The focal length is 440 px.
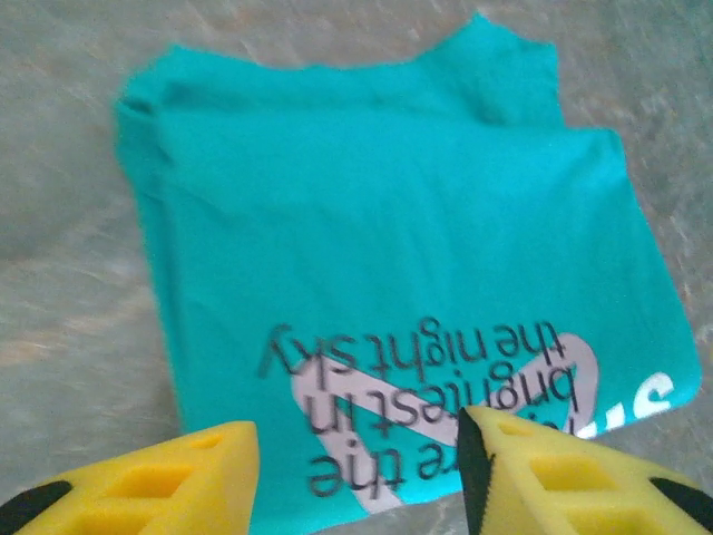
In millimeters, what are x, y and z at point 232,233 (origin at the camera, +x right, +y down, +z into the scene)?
(-44, -13, 164)

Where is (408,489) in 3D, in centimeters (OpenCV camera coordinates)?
(2.1, 8.2, 16.1)

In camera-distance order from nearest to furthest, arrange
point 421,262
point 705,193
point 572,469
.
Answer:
point 572,469
point 421,262
point 705,193

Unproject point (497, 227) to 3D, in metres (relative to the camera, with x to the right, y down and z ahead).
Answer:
(0.068, -0.019, 0.202)

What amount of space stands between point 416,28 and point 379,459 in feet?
0.741

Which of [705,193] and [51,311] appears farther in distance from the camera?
[705,193]

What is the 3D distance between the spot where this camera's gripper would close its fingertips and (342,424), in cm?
6.7

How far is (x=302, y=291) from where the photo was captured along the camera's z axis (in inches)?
6.53

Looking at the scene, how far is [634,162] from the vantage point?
0.283 meters

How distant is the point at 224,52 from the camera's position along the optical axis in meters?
0.210

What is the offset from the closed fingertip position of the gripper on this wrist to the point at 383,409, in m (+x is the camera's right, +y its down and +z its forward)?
(0.011, 0.017, 0.067)

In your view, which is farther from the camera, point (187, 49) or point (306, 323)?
point (187, 49)

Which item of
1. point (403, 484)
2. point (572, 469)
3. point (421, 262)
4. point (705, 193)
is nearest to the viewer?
point (572, 469)

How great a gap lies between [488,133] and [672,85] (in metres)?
0.204

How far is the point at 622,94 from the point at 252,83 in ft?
0.804

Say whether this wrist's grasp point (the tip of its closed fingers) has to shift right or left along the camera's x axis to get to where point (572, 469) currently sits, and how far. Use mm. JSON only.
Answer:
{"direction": "right", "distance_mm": 35}

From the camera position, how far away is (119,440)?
169 mm

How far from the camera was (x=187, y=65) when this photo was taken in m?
0.193

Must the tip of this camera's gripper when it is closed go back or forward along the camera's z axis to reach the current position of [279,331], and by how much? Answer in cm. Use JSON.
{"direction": "forward", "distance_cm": 6.7}

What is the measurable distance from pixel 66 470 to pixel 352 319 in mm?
121

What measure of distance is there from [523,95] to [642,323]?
0.142m

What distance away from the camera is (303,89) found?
0.705 ft

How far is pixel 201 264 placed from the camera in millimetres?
161

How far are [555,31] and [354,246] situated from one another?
223 millimetres

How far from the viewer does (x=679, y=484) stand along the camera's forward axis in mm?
61

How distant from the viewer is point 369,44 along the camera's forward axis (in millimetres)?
236

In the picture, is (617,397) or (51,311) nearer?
(51,311)
